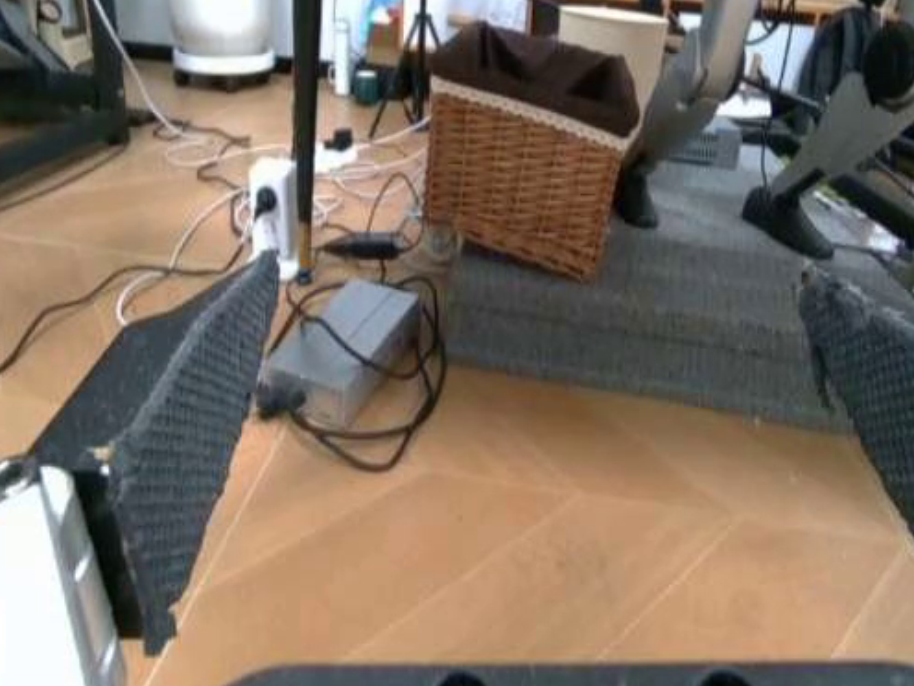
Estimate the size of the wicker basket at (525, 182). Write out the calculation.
True span ≈ 28.5 cm
Edge pixels: (431, 151), (609, 210)
Apparent span = √((609 − 431)² + (210 − 151)²) = 188 px
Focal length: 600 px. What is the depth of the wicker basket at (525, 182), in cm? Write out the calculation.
Depth = focal length × true span / apparent span = 600 × 28.5 / 188 = 91.0 cm
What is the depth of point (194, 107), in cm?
208.9
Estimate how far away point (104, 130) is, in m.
1.63
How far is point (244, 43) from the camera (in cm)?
229.5
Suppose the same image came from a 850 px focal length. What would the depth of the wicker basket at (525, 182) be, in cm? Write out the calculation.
Depth = focal length × true span / apparent span = 850 × 28.5 / 188 = 128.9 cm
